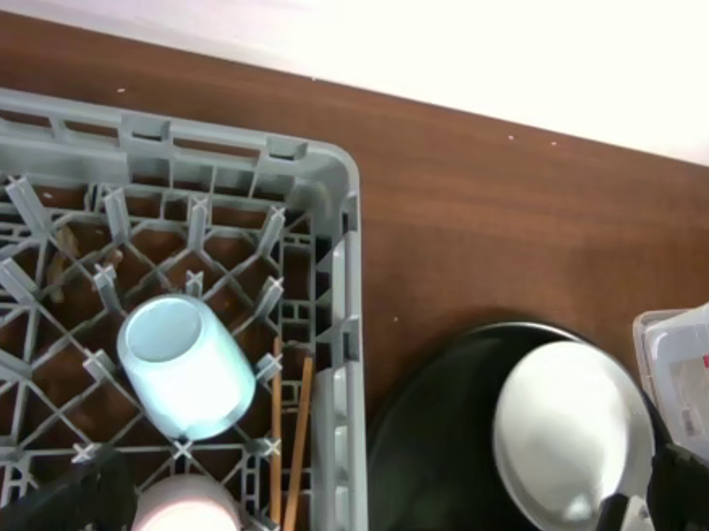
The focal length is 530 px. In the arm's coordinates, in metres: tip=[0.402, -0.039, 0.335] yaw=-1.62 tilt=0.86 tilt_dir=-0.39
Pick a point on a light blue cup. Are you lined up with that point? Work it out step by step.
Light blue cup: at (183, 358)
Going straight down, the gripper lands at: (229, 475)
Error right in the picture ≈ -0.041 m
Error up in the picture ≈ 0.063 m
Picture right, in the arm's axes = (cos(yaw), sin(yaw)) = (cos(-1.62), sin(-1.62)) = (-0.049, -0.999)
Picture up, in the arm's axes = (-sin(yaw), cos(yaw)) = (0.999, -0.049)
Move = error right * picture right + error up * picture up = -0.041 * (-0.049, -0.999) + 0.063 * (0.999, -0.049) = (0.065, 0.038) m
Target = tip + move = (0.402, -0.039) + (0.065, 0.038) = (0.467, -0.001) m
Length of the move = sqrt(0.065^2 + 0.038^2) = 0.075 m
Lined up (within 0.02 m)? 0.075 >= 0.02, so no
